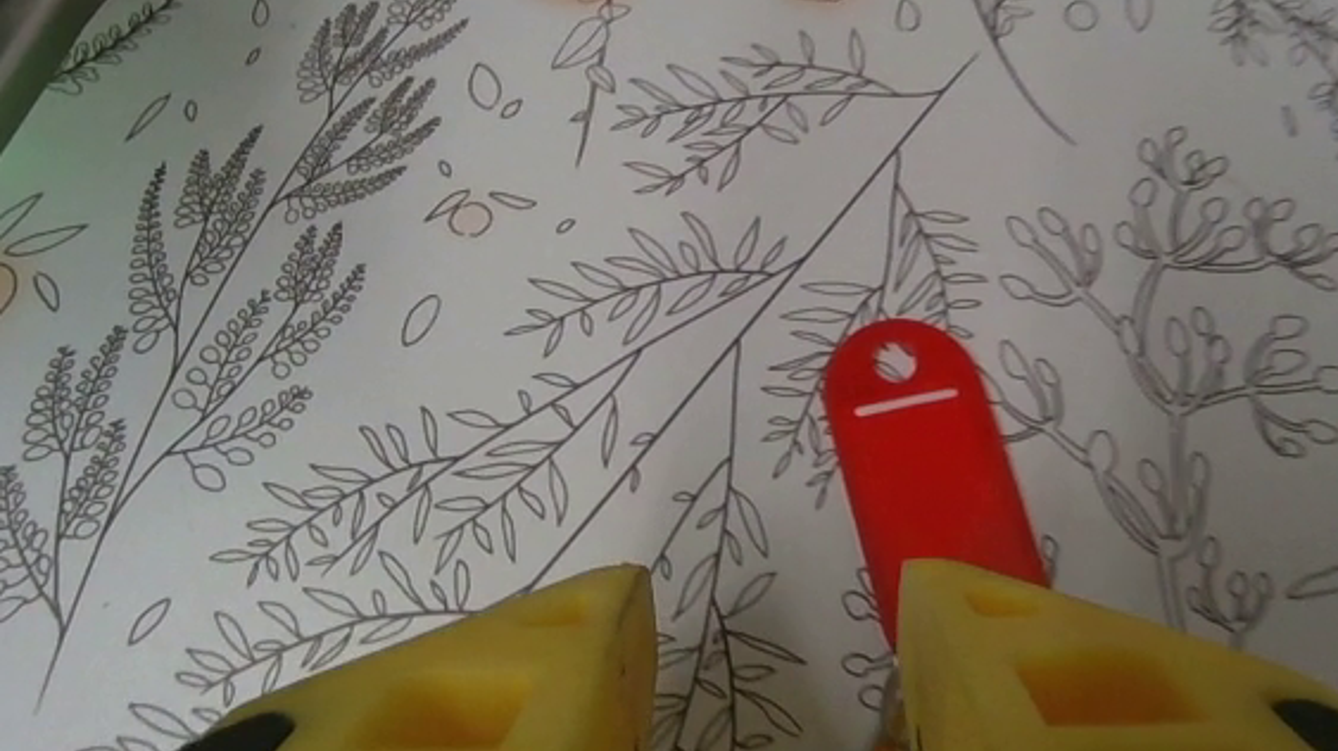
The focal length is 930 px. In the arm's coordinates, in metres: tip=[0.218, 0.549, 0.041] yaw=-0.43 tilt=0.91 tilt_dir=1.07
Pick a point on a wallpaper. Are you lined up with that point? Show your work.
Wallpaper: at (578, 51)
Where the gripper would land if lowered vertically: (761, 625)
Error right in the image ≈ -0.029 m
Error up in the image ≈ 0.087 m
Image right, in the arm's axes = (cos(yaw), sin(yaw)) = (cos(-0.43), sin(-0.43)) = (0.909, -0.417)
Image up, in the arm's axes = (-sin(yaw), cos(yaw)) = (0.417, 0.909)
Move = error right × image right + error up × image up = -0.029 × (0.909, -0.417) + 0.087 × (0.417, 0.909) = (0.010, 0.091) m
Goal = tip + move = (0.218, 0.549) + (0.010, 0.091) = (0.228, 0.640) m
Length of the move = √(0.010² + 0.091²) = 0.092 m
Lined up (within 0.02 m)? 0.092 ≥ 0.02, so no
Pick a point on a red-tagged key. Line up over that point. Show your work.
Red-tagged key: at (932, 488)
Where the gripper would land if lowered vertically: (761, 625)
Error right in the image ≈ 0.021 m
Error up in the image ≈ 0.016 m
Image right, in the arm's axes = (cos(yaw), sin(yaw)) = (cos(-0.43), sin(-0.43)) = (0.909, -0.417)
Image up, in the arm's axes = (-sin(yaw), cos(yaw)) = (0.417, 0.909)
Move = error right × image right + error up × image up = 0.021 × (0.909, -0.417) + 0.016 × (0.417, 0.909) = (0.026, 0.006) m
Goal = tip + move = (0.218, 0.549) + (0.026, 0.006) = (0.244, 0.555) m
Length of the move = √(0.026² + 0.006²) = 0.027 m
Lined up before the move (within 0.02 m)? 0.027 ≥ 0.02, so no
